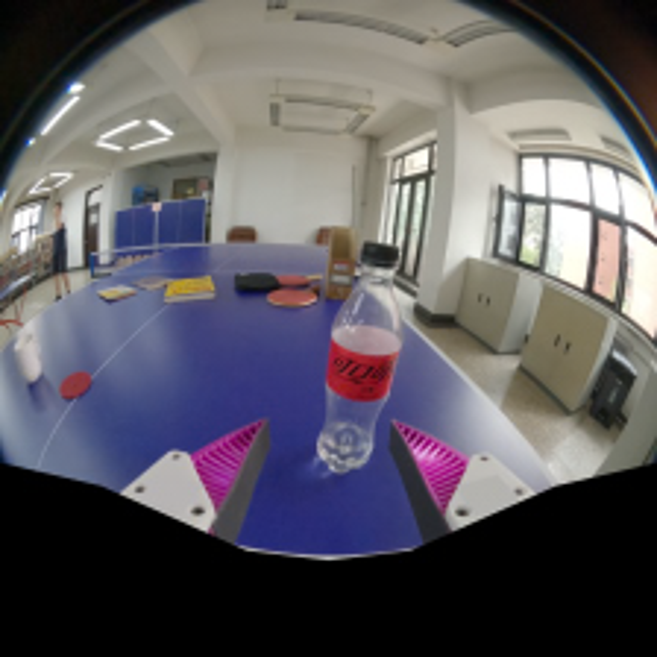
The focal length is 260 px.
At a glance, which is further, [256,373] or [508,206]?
[508,206]

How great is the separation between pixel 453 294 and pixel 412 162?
3.459 m

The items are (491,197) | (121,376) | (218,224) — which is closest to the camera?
(121,376)

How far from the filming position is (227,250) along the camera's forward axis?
1967mm

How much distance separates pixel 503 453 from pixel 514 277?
8.274 feet

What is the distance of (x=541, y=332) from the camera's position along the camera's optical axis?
1.837m

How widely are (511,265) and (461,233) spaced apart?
1.248 m

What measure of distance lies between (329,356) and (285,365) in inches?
10.61

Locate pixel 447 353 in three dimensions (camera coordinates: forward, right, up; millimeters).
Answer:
(2401, 1199, -260)

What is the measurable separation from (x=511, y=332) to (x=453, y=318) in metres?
0.979

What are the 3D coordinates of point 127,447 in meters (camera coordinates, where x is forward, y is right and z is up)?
(0.222, -0.262, -0.155)

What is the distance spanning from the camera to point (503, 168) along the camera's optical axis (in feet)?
8.691

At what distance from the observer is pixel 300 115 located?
163.75 inches

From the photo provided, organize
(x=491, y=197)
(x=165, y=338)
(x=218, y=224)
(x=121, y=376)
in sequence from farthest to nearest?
(x=218, y=224), (x=491, y=197), (x=165, y=338), (x=121, y=376)

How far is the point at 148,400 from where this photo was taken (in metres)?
0.317

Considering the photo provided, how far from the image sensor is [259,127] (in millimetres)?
4780

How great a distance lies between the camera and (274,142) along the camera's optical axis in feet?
16.530

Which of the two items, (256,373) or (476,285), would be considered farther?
(476,285)

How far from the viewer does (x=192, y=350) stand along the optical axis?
478 millimetres

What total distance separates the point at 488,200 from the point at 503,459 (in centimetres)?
353.0

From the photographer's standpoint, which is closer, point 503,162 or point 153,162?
point 503,162

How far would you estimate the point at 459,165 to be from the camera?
2363 millimetres

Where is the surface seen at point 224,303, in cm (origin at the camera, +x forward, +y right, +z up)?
(77.0, -33.3, 7.7)
